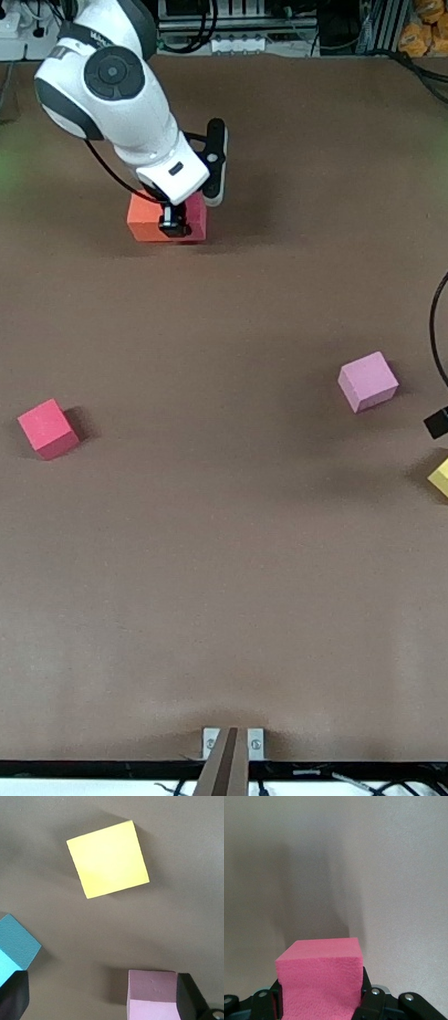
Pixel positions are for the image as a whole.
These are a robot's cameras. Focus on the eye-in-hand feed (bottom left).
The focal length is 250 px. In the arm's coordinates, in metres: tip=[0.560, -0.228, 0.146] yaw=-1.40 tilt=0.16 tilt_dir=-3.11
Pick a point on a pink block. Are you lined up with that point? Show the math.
Pink block: pixel (153, 1004)
Going straight down, the gripper lands at: (113, 910)
Error right in the picture ≈ 0.045 m
Error up in the picture ≈ -0.093 m
Picture right, in the arm's axes = (cos(yaw), sin(yaw)) = (cos(-1.40), sin(-1.40)) = (0.170, -0.985)
Picture up, in the arm's axes = (-sin(yaw), cos(yaw)) = (0.985, 0.170)
Move = error right × picture right + error up × picture up = 0.045 × (0.170, -0.985) + (-0.093) × (0.985, 0.170) = (-0.084, -0.060) m
Goal = tip + move = (0.560, -0.228) + (-0.084, -0.060) = (0.476, -0.288) m
Distance to move = √((-0.084)² + (-0.060)²) = 0.103 m
Lined up (within 0.02 m)? 0.103 ≥ 0.02, so no
